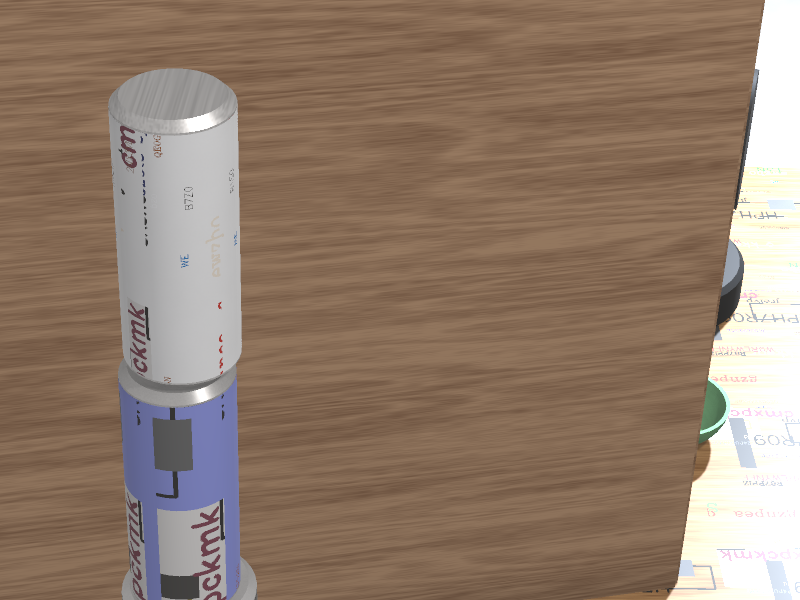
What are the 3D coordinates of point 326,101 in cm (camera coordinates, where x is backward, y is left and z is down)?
(-98.0, 3.7, -10.1)

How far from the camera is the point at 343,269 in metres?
1.039

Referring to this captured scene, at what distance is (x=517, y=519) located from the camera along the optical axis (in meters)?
1.170

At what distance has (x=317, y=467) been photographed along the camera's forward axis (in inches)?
43.80

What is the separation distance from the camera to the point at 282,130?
983mm

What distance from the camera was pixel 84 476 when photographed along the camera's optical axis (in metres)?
1.079

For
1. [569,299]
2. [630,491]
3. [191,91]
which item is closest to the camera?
[191,91]

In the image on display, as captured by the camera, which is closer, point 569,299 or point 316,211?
point 316,211

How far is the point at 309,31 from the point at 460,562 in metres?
0.379

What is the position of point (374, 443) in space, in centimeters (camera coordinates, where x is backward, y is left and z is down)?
(-111.2, 1.5, 8.3)

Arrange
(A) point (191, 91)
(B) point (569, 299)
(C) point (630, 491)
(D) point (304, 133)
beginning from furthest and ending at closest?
(C) point (630, 491) > (B) point (569, 299) > (D) point (304, 133) > (A) point (191, 91)

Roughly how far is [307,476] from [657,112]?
0.291 m

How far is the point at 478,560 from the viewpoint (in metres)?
1.182

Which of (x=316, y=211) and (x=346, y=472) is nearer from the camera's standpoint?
(x=316, y=211)

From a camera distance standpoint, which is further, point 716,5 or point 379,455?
point 379,455

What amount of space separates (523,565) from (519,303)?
199mm

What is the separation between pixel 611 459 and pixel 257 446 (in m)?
0.219

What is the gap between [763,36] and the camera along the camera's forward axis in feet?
12.578

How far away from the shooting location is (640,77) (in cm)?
101.3

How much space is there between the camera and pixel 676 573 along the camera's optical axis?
1227mm

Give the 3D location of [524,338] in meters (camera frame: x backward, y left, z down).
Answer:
(-1.094, -0.071, 0.022)

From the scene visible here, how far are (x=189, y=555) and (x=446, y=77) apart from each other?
0.912 ft
